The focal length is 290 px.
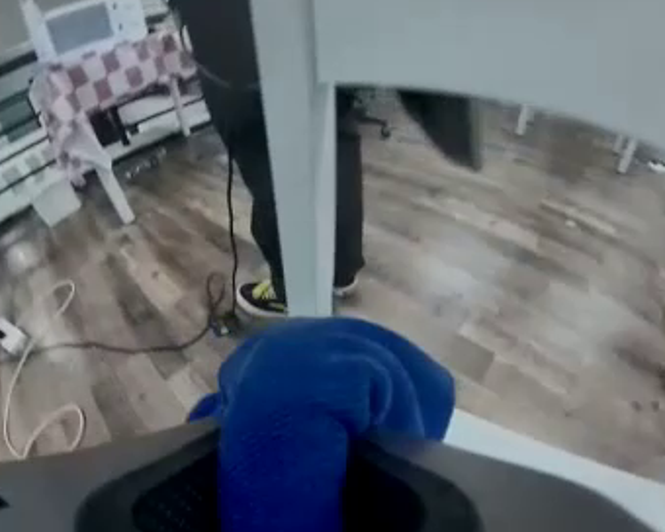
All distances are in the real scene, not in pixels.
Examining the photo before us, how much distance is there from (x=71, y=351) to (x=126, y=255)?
0.449m

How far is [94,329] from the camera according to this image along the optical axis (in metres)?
0.731

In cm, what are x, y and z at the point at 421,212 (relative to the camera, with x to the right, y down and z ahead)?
(35.6, -21.3, 115.7)

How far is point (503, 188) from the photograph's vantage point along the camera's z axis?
130.5cm

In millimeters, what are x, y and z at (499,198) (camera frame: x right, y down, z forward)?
(750, -299, 1239)

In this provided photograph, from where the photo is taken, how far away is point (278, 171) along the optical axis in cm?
14.4

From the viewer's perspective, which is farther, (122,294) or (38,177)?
(38,177)

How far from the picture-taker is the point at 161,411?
0.575 metres

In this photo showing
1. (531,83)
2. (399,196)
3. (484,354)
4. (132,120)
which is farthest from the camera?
(132,120)

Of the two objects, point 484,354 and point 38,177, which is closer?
point 484,354

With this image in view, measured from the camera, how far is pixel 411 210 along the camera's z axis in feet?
3.824

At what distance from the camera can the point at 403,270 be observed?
3.014 feet

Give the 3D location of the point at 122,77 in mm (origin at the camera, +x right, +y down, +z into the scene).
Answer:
(-789, -749, 852)

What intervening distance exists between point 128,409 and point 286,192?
0.738 metres

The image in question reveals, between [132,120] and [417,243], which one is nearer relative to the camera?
[417,243]

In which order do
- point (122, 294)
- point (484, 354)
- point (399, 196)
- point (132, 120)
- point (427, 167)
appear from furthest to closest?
1. point (132, 120)
2. point (427, 167)
3. point (399, 196)
4. point (122, 294)
5. point (484, 354)

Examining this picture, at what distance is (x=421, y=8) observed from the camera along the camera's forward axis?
80 mm

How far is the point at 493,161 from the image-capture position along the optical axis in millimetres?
1533

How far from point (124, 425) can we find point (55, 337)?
46.4cm

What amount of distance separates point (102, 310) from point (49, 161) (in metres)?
1.636

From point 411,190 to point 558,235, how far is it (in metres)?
0.633

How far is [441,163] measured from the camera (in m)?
1.494

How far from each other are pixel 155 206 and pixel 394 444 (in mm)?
1515
